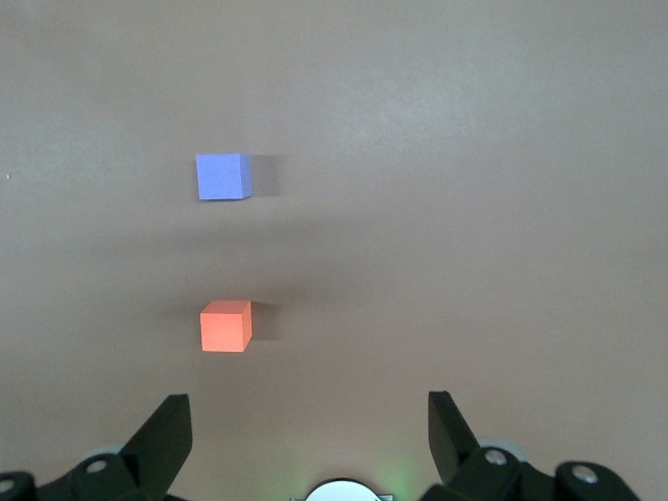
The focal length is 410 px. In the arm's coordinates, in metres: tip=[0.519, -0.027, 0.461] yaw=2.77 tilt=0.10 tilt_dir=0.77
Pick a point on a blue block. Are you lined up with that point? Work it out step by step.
Blue block: at (223, 174)
Spot straight below the gripper: (339, 228)
Offset right in the picture ≈ -0.153 m
Offset up in the picture ≈ 0.083 m
Picture right, in the arm's axes = (cos(yaw), sin(yaw)) = (cos(2.77), sin(2.77)) = (-0.932, 0.363)
Picture up, in the arm's axes = (-sin(yaw), cos(yaw)) = (-0.363, -0.932)
Move = offset right × picture right + offset up × picture up = -0.153 × (-0.932, 0.363) + 0.083 × (-0.363, -0.932) = (0.112, -0.133) m
Goal = tip + move = (0.519, -0.027) + (0.112, -0.133) = (0.631, -0.160) m
Distance to move = √(0.112² + (-0.133)²) = 0.174 m
Lined up (within 0.02 m)? 0.174 ≥ 0.02, so no
